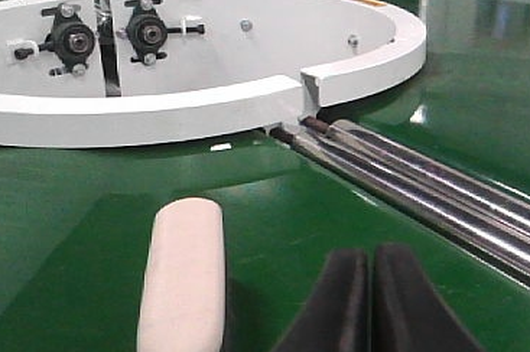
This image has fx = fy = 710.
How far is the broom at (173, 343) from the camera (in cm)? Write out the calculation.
Actual size: about 3.5 cm
Opposite edges: (138, 337), (218, 351)
Apparent size = sqrt((218 - 138)^2 + (351 - 337)^2) = 81 px
Distance from the camera = focal length * actual size / apparent size = 710 * 3.5 / 81 = 30.7 cm
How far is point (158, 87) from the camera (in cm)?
114.8
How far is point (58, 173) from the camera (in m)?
0.575
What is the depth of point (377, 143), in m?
0.658
